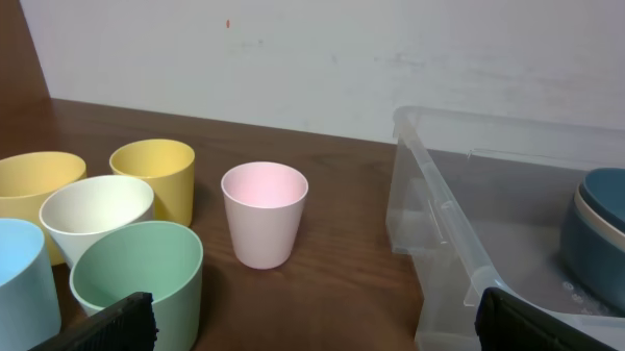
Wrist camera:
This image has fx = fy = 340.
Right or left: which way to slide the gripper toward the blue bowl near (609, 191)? Right.
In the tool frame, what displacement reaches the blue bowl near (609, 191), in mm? 294 mm right, 74 mm down, 223 mm forward.
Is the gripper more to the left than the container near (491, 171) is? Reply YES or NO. YES.
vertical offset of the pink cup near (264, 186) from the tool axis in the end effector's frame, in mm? 77 mm down.
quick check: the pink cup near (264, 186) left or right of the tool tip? Left.
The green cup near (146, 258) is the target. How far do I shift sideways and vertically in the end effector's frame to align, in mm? 123 mm left, 88 mm down.
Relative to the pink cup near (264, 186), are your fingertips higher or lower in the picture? Lower.
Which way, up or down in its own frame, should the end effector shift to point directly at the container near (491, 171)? Down.
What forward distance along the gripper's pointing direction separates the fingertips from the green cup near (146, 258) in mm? 134 mm.
